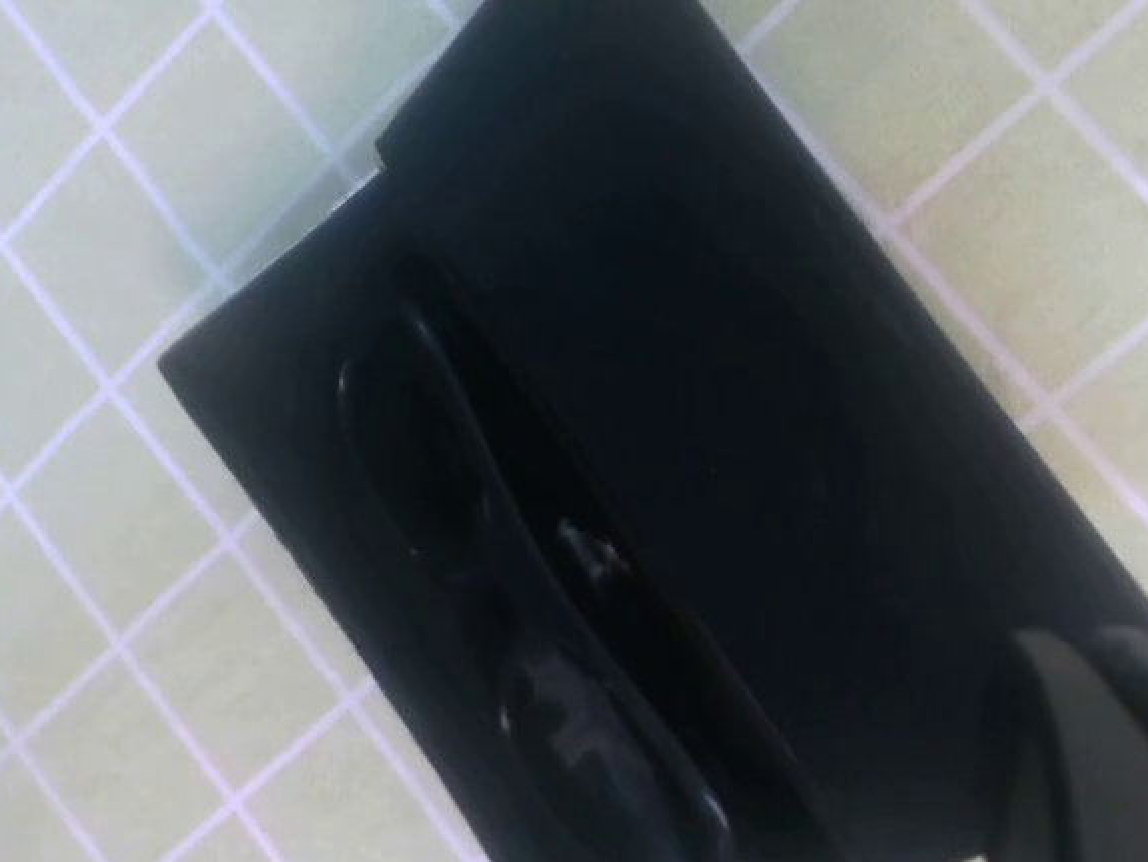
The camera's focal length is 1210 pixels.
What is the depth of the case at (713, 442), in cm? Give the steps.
Physical size ~ 12.4 cm
Edges: (385, 690), (910, 294)
Size in the image = sqrt((910 - 385)**2 + (690 - 294)**2) = 658 px
Depth = focal length * physical size / size in the image = 1210 * 12.4 / 658 = 22.8 cm
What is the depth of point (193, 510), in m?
0.290
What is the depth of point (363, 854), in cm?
28.2
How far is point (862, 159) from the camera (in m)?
0.247
